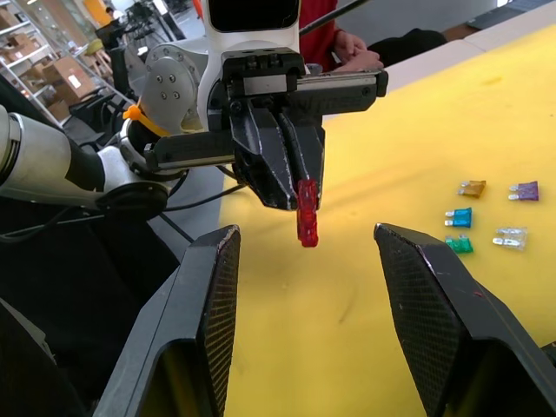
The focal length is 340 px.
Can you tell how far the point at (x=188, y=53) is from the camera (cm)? Estimated at 22.7 cm.
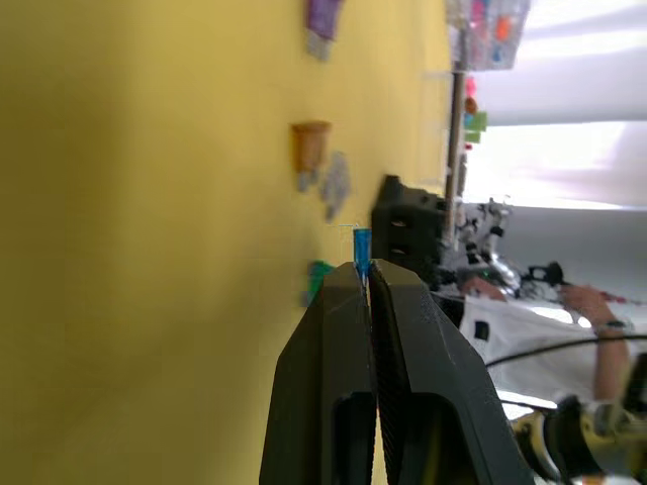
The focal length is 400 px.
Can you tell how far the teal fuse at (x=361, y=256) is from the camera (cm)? Estimated at 10.3 cm.
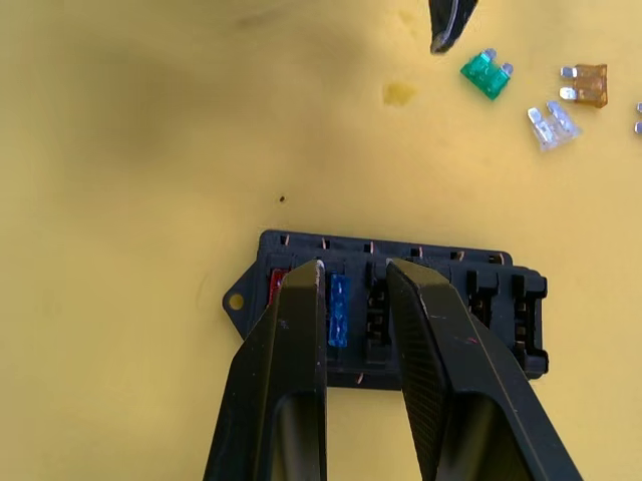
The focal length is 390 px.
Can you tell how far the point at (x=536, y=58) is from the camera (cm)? Estimated at 16.3 cm.
